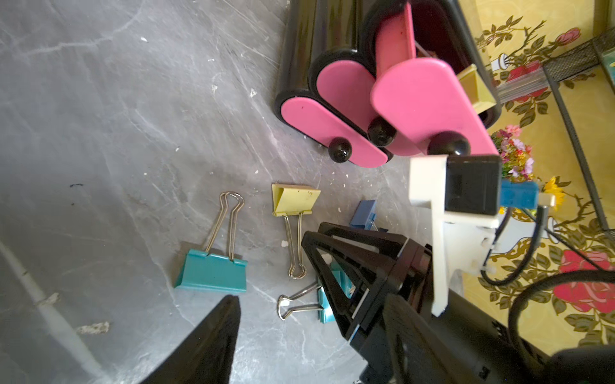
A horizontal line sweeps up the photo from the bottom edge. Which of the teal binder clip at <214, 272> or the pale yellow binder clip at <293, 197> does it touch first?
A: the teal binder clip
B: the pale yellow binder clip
A
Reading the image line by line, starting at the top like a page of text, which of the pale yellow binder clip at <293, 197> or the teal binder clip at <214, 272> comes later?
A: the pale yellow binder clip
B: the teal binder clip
B
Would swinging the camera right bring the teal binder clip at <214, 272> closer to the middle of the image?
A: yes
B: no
B
